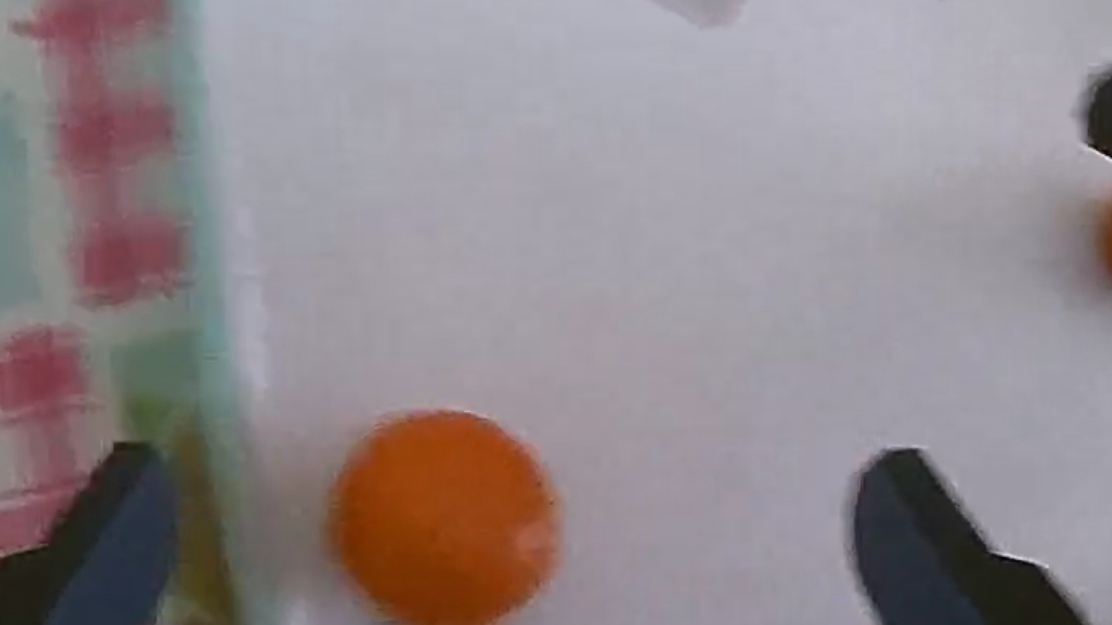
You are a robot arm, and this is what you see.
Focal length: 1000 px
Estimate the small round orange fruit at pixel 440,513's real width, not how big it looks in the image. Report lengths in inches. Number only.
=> 1.4
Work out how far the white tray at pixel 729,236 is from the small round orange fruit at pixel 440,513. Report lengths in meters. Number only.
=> 0.089
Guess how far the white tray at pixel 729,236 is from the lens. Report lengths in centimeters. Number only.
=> 20.1
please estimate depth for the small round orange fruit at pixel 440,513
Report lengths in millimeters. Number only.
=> 142
